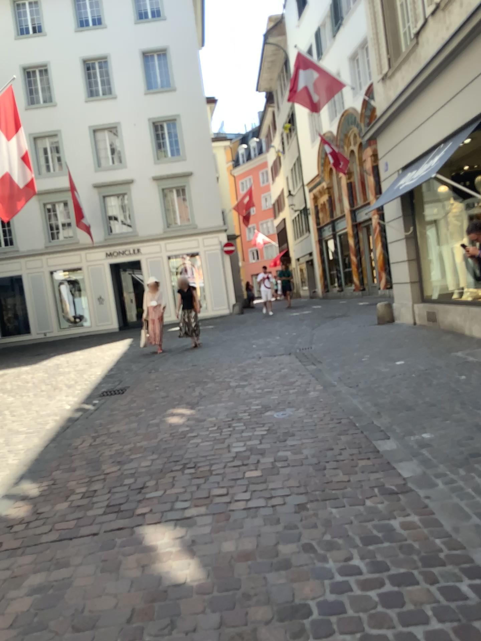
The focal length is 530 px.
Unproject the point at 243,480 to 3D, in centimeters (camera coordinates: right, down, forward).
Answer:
(1, 103, 338)

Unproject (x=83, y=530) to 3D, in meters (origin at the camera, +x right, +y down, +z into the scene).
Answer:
(-0.89, 1.19, 2.98)

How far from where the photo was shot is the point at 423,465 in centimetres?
335

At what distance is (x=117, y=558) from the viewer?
102 inches

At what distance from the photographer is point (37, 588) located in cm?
242

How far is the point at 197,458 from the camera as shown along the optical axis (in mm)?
3920

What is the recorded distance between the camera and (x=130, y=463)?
403 cm

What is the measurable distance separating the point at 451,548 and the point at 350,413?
240 centimetres

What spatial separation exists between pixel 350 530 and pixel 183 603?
0.90 meters

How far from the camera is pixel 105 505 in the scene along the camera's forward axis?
3293 mm

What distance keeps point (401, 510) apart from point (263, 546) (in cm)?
77

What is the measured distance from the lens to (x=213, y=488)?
3314mm

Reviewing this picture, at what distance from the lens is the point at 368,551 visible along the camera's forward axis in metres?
2.40

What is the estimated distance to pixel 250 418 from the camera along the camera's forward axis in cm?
488

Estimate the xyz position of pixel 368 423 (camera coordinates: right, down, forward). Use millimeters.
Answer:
(1048, 865, 4398)
